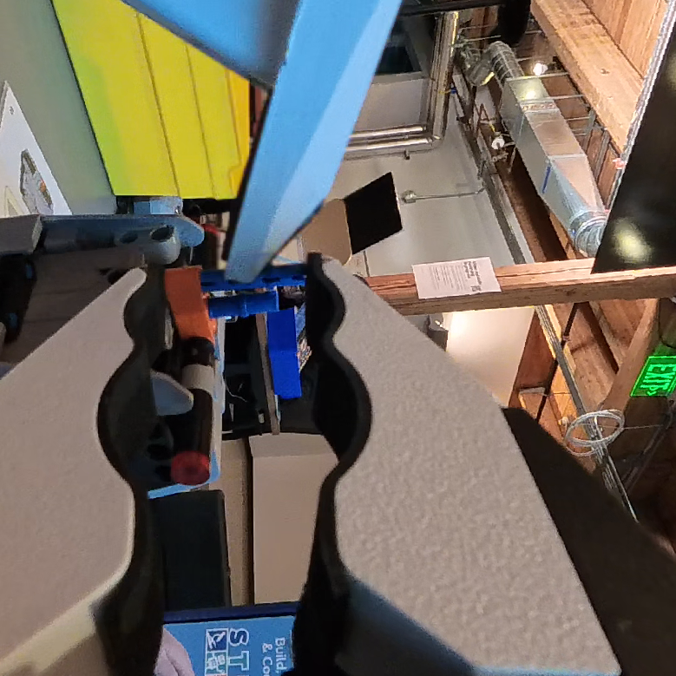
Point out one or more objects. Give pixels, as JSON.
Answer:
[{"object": "blue pin", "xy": [246, 303]}]

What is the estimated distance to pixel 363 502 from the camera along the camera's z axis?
3.23 inches

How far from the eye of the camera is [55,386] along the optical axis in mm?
95

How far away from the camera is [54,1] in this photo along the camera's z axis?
0.393 metres

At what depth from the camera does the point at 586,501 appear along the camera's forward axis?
0.086 m

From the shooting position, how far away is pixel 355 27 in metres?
0.112

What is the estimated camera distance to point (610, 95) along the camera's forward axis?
5.091 m
